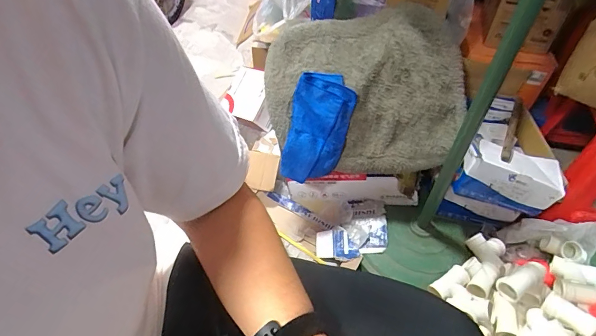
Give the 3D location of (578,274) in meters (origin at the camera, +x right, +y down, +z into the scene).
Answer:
(0.751, 0.284, 0.965)

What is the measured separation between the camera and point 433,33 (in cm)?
97.5

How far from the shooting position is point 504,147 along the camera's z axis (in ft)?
3.139

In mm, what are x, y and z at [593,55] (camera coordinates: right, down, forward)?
(652, -249, 791)

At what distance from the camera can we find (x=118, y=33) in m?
0.213

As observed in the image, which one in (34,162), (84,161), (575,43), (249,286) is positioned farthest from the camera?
(575,43)

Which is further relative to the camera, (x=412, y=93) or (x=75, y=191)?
(x=412, y=93)

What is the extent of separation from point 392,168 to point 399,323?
27.67 inches

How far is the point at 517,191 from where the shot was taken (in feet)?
3.131

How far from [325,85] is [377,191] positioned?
0.411m

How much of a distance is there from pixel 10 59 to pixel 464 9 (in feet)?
3.535

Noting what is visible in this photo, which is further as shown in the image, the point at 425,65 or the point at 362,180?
the point at 362,180

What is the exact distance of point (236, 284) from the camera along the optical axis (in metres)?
0.344

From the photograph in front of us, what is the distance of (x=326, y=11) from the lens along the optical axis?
108.5 centimetres

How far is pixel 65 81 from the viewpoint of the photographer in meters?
0.198

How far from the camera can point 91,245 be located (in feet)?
0.851

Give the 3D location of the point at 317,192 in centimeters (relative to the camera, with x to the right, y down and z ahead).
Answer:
(6.7, 7.9, 120.2)

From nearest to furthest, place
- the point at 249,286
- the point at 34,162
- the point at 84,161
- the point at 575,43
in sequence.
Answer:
the point at 34,162 < the point at 84,161 < the point at 249,286 < the point at 575,43

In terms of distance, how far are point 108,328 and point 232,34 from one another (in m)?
1.934

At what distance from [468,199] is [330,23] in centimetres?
63.1

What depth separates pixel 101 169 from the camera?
0.231m

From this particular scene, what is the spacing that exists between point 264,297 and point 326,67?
2.415 feet

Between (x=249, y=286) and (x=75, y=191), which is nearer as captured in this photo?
(x=75, y=191)
